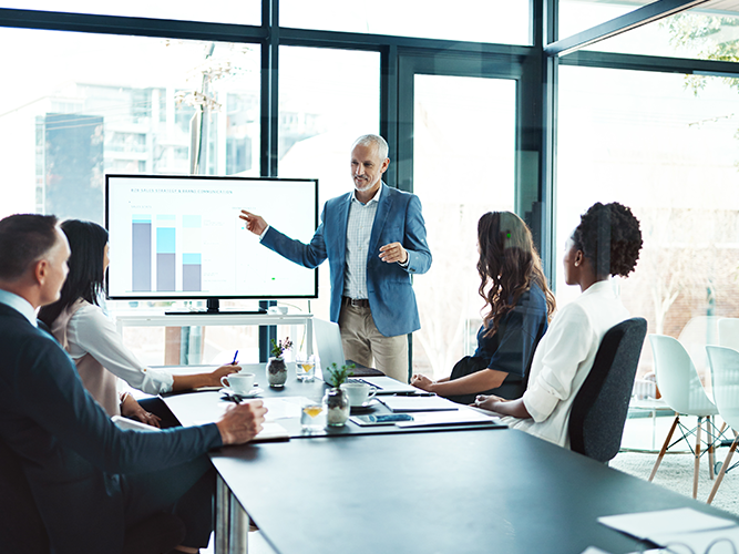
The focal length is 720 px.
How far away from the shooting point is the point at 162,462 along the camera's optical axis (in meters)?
1.66

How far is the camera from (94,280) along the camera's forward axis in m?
2.50

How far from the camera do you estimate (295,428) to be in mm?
1952

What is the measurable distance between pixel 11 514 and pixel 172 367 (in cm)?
160

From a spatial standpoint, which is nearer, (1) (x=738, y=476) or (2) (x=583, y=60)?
(1) (x=738, y=476)

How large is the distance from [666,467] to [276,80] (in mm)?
3243

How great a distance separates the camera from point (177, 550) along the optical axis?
201 cm

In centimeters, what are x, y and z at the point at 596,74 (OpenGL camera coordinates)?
(141, 125, -449)

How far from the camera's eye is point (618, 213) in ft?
7.94

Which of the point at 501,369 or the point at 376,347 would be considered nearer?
the point at 501,369

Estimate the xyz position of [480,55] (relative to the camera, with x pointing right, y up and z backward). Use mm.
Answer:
(767, 1530, -5008)

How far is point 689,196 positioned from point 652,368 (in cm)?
93

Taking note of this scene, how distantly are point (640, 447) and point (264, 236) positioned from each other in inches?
99.2

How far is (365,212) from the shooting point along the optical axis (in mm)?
4039

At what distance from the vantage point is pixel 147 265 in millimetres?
4179

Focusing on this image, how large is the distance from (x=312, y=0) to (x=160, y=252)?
75.2 inches

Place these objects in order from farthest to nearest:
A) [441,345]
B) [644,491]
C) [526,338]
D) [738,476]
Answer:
[441,345]
[738,476]
[526,338]
[644,491]

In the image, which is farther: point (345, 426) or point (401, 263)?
point (401, 263)

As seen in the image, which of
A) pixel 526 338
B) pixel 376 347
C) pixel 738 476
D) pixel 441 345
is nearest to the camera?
pixel 526 338

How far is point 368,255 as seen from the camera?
3961mm

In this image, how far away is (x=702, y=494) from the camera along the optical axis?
355 cm

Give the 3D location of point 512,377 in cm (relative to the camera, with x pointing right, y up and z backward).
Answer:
(56, -39, -282)

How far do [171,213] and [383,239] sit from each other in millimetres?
1261
